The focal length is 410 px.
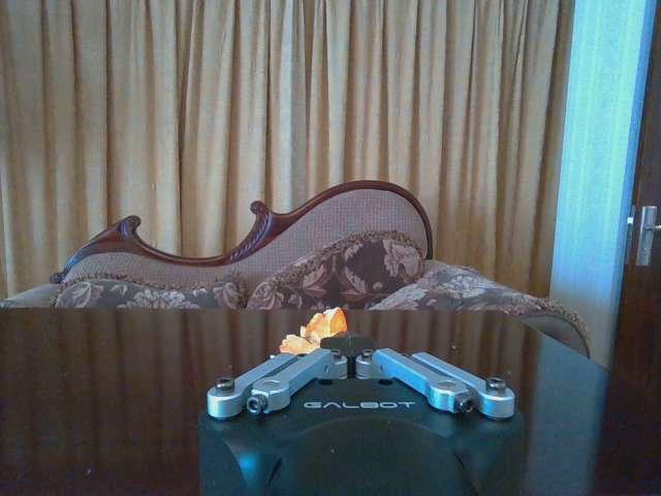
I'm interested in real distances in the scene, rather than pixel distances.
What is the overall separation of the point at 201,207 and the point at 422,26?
1.656 m

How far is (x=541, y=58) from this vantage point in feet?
7.935

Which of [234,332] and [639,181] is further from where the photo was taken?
[639,181]

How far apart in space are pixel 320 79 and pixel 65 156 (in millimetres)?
1482

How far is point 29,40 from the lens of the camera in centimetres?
211.6

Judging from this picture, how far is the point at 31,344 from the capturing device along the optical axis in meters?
0.503

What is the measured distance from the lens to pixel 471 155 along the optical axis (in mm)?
2476

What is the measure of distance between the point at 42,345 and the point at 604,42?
90.25 inches

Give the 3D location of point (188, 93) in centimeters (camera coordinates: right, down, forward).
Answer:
(-76.6, -87.4, 224.1)

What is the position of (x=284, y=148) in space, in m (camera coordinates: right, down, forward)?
(-0.234, -0.574, 2.274)

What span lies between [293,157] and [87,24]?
1.296 meters

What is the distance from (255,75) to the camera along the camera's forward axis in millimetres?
2250

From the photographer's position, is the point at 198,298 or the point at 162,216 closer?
the point at 198,298

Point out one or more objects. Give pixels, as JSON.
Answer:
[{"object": "yellow-orange paper scrap", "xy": [316, 327]}]

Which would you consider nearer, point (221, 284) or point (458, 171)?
point (221, 284)

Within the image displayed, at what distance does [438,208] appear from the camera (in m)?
2.448

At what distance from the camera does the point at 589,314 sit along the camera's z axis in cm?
183.9

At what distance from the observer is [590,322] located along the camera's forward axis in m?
1.822
